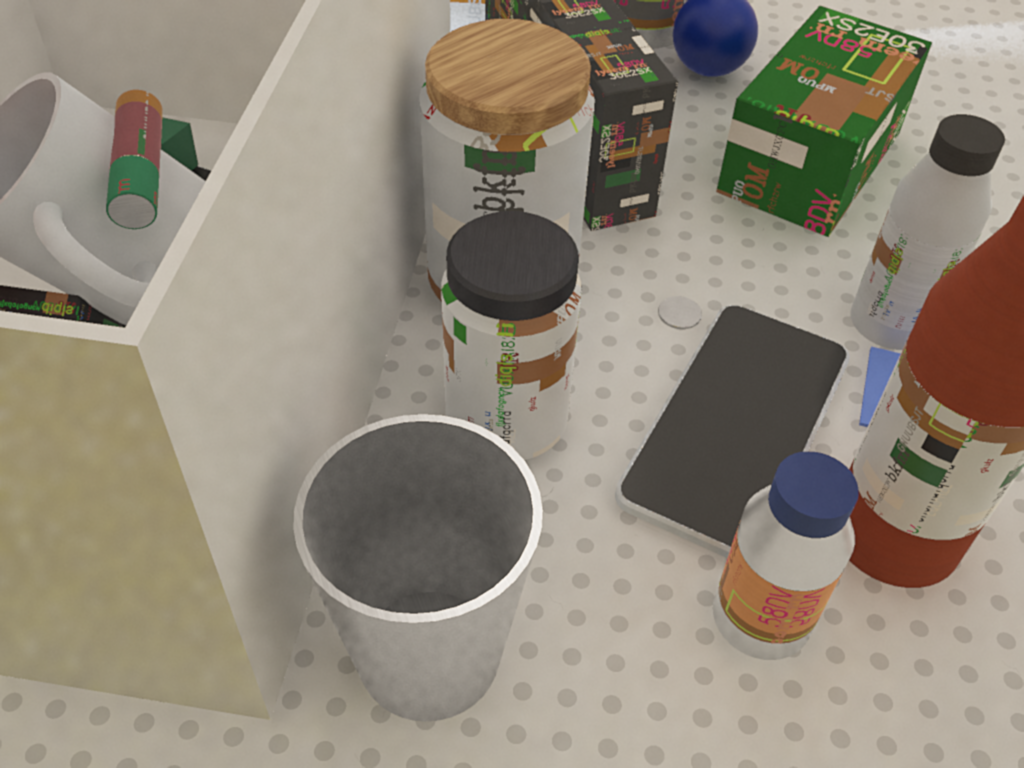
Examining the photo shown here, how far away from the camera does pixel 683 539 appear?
0.484 meters

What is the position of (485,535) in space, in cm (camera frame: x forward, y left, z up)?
(41.8, 1.0, -6.0)

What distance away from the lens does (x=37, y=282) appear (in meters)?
0.577

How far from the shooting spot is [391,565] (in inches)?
17.26

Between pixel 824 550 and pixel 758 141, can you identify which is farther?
pixel 758 141

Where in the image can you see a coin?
[679, 312]

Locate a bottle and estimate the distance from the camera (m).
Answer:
(787,557), 0.393 m

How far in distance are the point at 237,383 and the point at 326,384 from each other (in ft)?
0.355

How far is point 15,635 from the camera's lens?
0.400m

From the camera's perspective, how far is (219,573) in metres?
0.338

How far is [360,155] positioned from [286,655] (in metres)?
0.209

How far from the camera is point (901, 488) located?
0.428 meters

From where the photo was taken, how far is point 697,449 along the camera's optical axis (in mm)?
507

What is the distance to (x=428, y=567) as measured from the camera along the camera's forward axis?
44.7 cm

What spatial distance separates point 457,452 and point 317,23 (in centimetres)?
16.0

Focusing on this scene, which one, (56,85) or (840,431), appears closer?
(56,85)

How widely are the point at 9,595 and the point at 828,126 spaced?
1.509 feet

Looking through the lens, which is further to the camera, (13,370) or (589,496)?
(589,496)

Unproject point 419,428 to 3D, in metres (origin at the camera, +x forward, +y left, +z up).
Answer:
(0.391, 0.034, -0.016)
